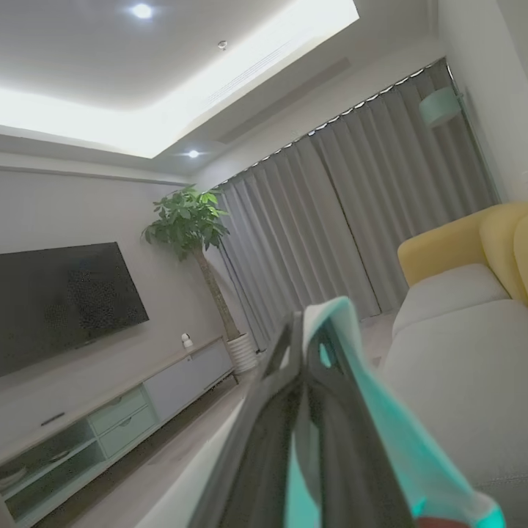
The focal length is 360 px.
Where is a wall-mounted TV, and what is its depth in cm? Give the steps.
Position in the image: (45, 303)
Edge pixels: (28, 251), (66, 351)
Apparent size = √((66 − 28)² + (351 − 251)²) = 107 px
Real size ≈ 73.4 cm
Distance = focal length × real size / apparent size = 360 × 73.4 / 107 = 247.0 cm
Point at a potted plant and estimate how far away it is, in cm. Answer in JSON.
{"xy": [185, 219], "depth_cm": 356.4}
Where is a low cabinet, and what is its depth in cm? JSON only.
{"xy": [126, 427], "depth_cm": 232.5}
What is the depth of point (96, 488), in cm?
226.8
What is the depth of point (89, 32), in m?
2.272
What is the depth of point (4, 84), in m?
2.409
